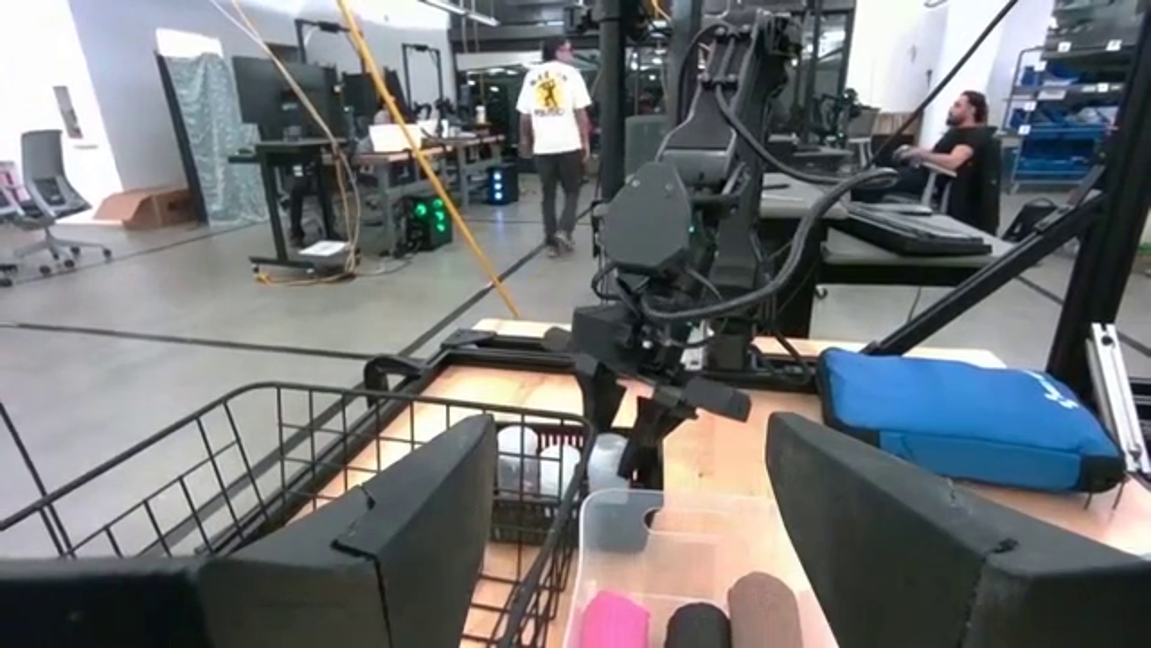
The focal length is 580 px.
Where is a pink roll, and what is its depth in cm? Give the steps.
Pixel: (621, 612)
Edge pixels: (581, 620), (648, 620)
Size in the image = 648 - 581 = 67 px
Real size: about 3.9 cm
Distance = focal length * real size / size in the image = 580 * 3.9 / 67 = 33.8 cm
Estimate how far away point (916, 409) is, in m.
0.534
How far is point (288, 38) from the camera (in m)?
4.878
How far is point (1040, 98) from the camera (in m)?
4.569
